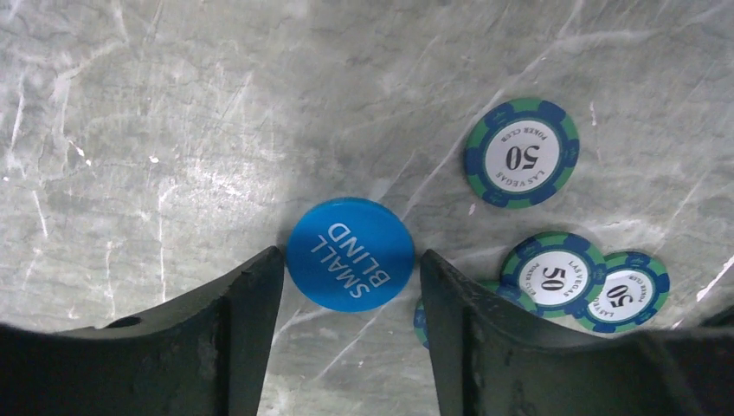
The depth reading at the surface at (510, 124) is 13 cm.
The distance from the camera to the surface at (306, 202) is 14 cm.
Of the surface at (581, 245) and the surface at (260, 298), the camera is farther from the surface at (581, 245).
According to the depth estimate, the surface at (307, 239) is 14 cm from the camera.
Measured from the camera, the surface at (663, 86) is 12 cm away.
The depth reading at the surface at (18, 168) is 14 cm.
